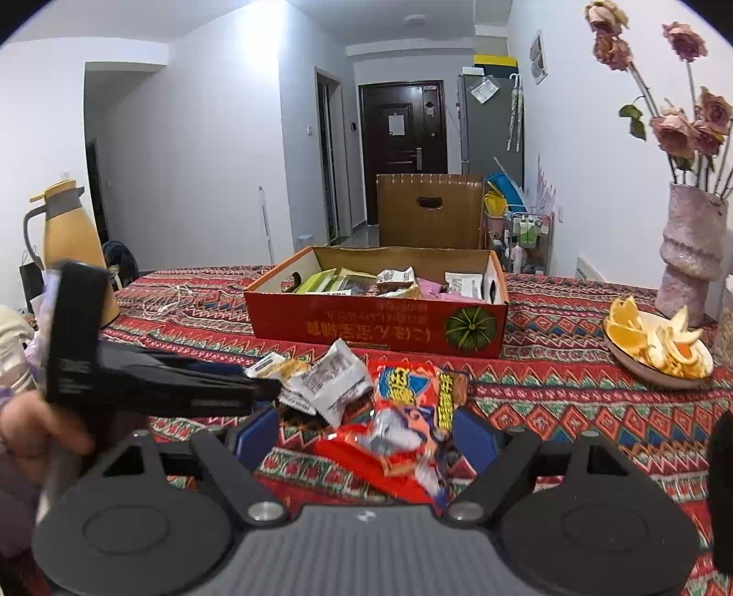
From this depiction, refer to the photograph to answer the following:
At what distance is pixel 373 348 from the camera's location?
40.1 cm

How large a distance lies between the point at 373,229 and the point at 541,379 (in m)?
4.243

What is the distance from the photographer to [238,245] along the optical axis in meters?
2.923

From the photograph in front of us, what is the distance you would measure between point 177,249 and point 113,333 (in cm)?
318.6

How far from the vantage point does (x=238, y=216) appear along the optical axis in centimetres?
277.5

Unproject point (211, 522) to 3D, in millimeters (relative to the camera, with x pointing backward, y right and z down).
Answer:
(-49, -28, 34)

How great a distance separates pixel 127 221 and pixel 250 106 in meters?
2.156

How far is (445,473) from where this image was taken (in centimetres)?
22.3

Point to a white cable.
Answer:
(170, 298)

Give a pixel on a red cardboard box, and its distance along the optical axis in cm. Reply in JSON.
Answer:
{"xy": [367, 321], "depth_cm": 38.3}

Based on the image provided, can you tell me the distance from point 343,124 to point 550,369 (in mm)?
4197

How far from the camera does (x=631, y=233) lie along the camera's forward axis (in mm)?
774

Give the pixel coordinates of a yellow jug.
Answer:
(73, 243)

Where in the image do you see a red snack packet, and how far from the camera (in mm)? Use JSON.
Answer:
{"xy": [408, 440], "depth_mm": 226}

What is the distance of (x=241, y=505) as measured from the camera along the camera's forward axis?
5.6cm

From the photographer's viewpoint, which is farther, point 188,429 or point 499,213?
point 499,213

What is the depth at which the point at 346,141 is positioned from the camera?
3794 millimetres

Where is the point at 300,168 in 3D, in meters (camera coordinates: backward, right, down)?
(-2.758, -0.607, -1.447)

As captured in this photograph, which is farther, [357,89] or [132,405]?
[357,89]

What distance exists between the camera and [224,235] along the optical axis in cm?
290.9

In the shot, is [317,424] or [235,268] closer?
[317,424]
